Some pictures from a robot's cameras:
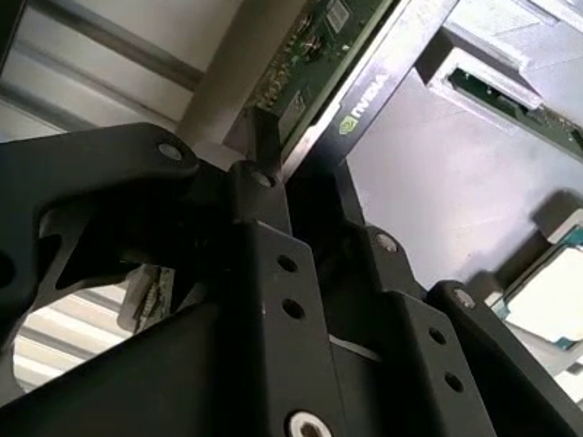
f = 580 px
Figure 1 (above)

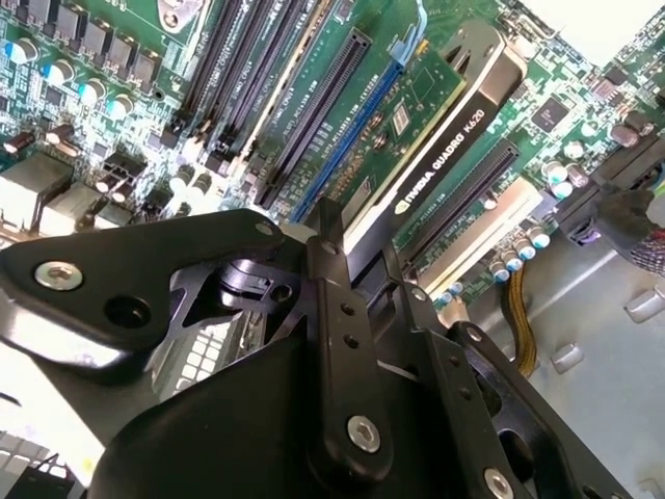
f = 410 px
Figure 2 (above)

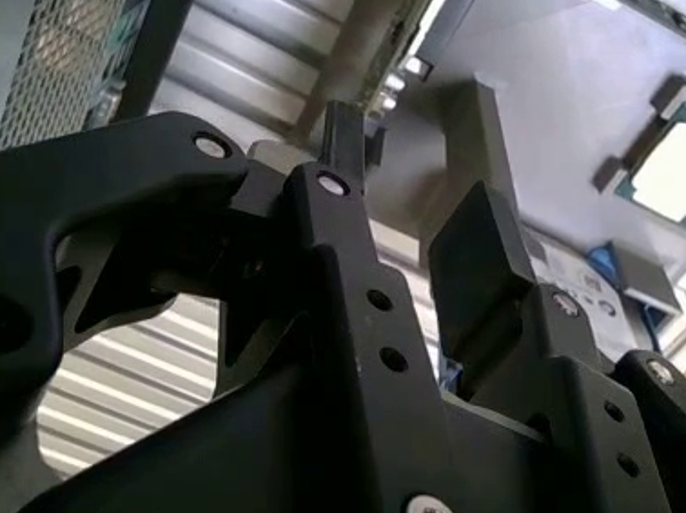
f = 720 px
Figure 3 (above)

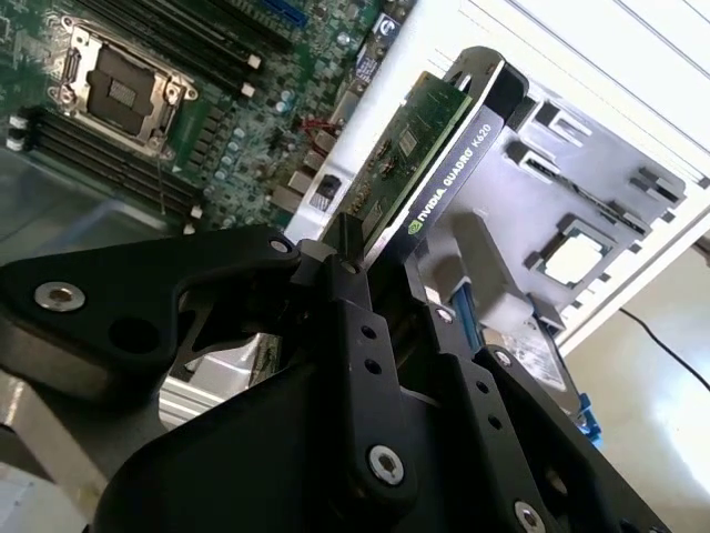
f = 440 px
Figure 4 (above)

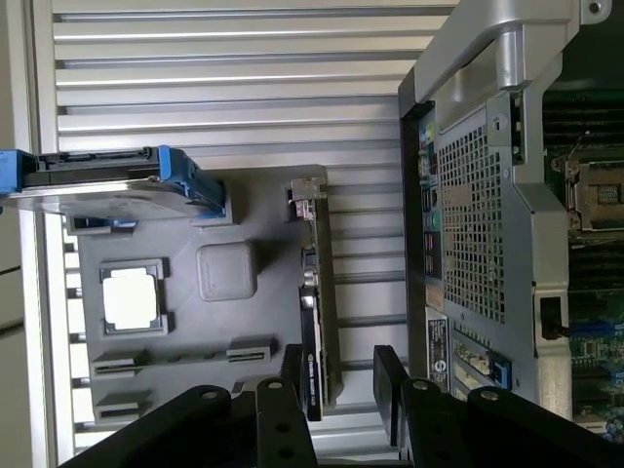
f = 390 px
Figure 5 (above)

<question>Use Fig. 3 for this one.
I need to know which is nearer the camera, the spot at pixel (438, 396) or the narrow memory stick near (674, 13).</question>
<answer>spot at pixel (438, 396)</answer>
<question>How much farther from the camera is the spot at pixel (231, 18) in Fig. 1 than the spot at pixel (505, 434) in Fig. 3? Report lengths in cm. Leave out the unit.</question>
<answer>10.4</answer>
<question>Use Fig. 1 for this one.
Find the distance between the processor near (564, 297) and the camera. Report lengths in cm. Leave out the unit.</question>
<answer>24.1</answer>
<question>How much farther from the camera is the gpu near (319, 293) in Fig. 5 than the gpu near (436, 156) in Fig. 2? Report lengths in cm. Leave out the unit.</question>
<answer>14.2</answer>
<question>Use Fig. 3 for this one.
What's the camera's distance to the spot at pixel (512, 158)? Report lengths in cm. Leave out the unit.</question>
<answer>33.8</answer>
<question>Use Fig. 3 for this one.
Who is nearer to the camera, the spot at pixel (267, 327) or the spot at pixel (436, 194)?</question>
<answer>spot at pixel (267, 327)</answer>
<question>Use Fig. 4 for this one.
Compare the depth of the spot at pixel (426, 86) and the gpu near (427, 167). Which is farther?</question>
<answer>spot at pixel (426, 86)</answer>
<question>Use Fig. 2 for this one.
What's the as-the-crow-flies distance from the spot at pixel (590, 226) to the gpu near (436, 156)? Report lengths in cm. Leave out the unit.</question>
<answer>9.3</answer>
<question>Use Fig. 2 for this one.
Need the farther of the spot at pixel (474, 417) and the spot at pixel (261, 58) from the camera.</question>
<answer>spot at pixel (261, 58)</answer>
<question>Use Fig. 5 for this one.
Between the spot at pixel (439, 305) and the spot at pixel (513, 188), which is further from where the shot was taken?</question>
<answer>spot at pixel (439, 305)</answer>
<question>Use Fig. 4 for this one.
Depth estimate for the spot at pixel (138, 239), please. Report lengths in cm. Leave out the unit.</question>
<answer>36.9</answer>
